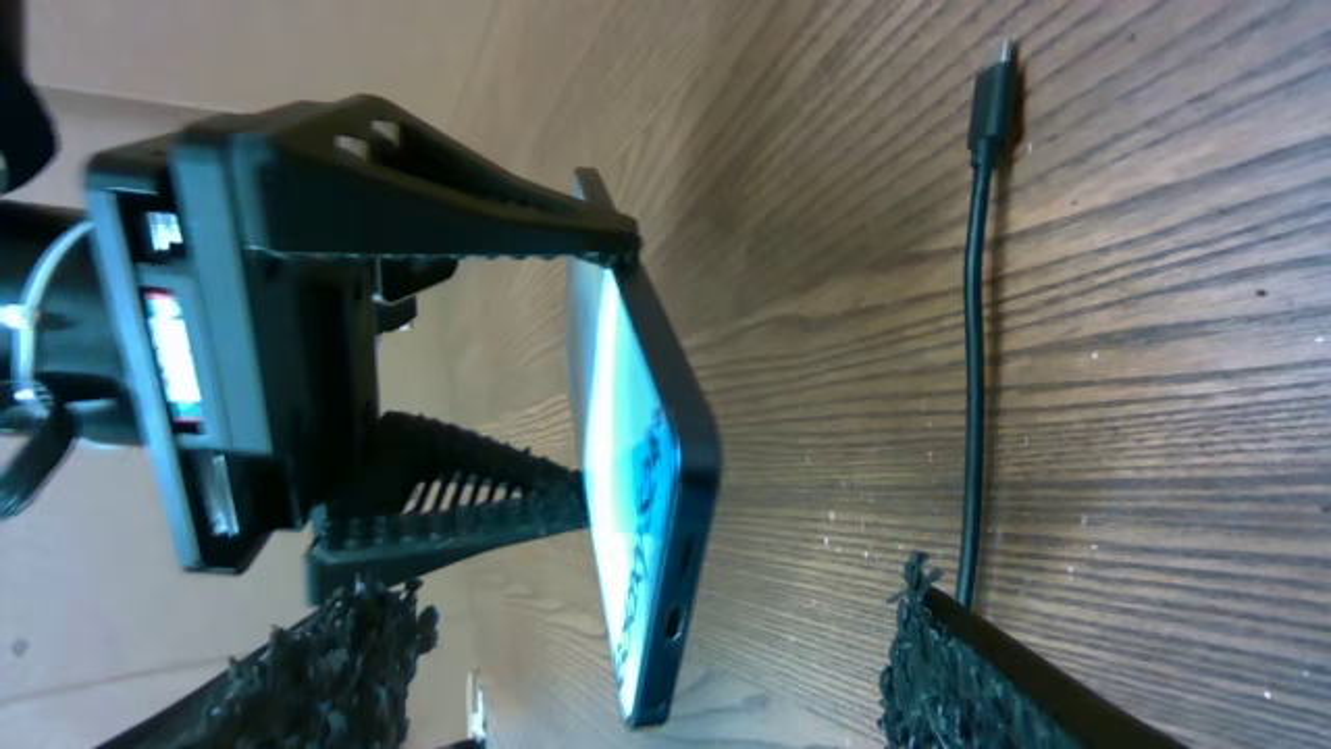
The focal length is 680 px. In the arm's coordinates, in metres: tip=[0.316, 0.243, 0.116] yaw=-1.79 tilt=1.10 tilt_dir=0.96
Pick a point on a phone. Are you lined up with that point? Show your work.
Phone: pixel (649, 446)
Going straight down, the gripper lands at: (1142, 501)
Offset right in the picture ≈ -0.018 m
Offset up in the picture ≈ 0.022 m
Picture right, in the arm's axes = (cos(yaw), sin(yaw)) = (cos(-1.79), sin(-1.79)) = (-0.217, -0.976)
Picture up, in the arm's axes = (-sin(yaw), cos(yaw)) = (0.976, -0.217)
Move = offset right × picture right + offset up × picture up = -0.018 × (-0.217, -0.976) + 0.022 × (0.976, -0.217) = (0.025, 0.013) m
Target = tip + move = (0.316, 0.243) + (0.025, 0.013) = (0.341, 0.256) m
Distance to move = √(0.025² + 0.013²) = 0.028 m
Lined up (within 0.02 m)? 0.028 ≥ 0.02, so no
